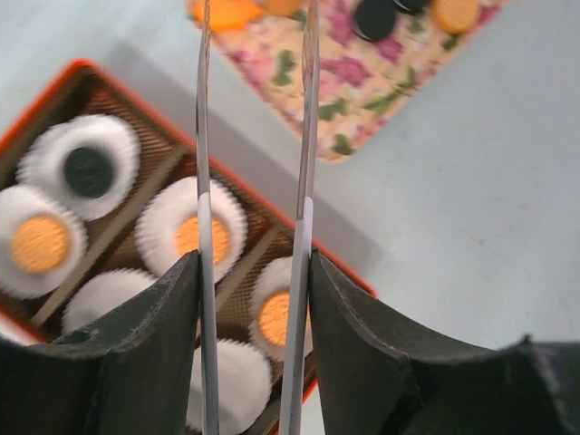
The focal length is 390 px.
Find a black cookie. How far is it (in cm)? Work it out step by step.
Pixel: (88, 169)
Opposite edges: (69, 153), (107, 190)
Span in the image = sqrt((107 - 69)^2 + (190 - 153)^2) = 53 px
Real span: about 4.7 cm
Distance = focal length * real span / span in the image = 390 * 4.7 / 53 = 34.6 cm
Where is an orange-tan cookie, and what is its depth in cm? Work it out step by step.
Pixel: (40, 242)
Opposite edges: (12, 258), (67, 230)
Span in the image = sqrt((67 - 12)^2 + (258 - 230)^2) = 62 px
Real span: about 5.3 cm
Distance = focal length * real span / span in the image = 390 * 5.3 / 62 = 33.3 cm
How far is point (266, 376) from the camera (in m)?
0.354
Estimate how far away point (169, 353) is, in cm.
8.7
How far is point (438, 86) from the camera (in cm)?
40.1
